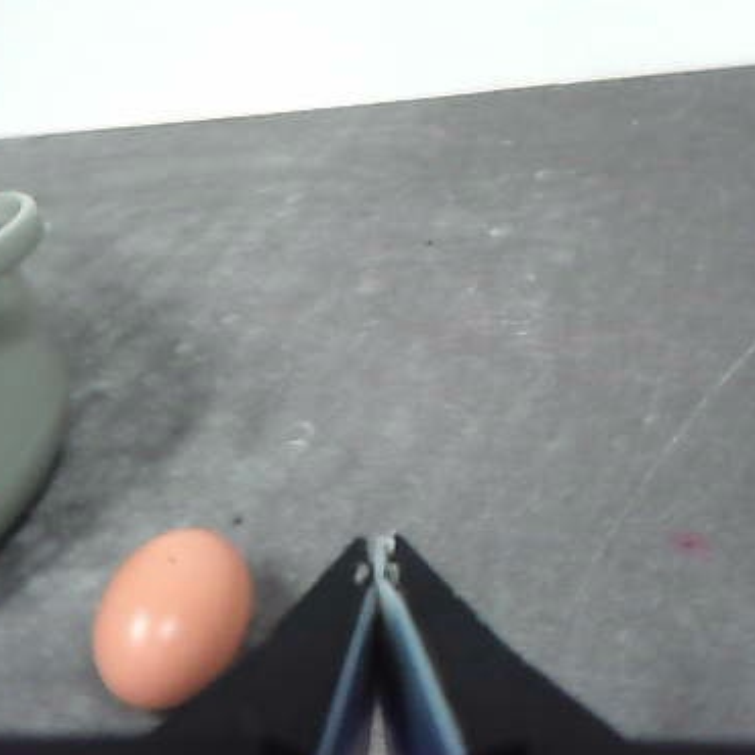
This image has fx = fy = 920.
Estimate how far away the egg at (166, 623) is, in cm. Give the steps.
Actual span ≈ 5.3 cm
Opposite edges: (105, 685), (238, 552)
Span in pixels = √((238 − 105)² + (685 − 552)²) = 188 px
Distance from the camera = focal length × actual span / span in pixels = 920 × 5.3 / 188 = 25.9 cm
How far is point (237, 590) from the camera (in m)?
0.276
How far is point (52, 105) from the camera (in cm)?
83.3
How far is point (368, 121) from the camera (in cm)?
72.5
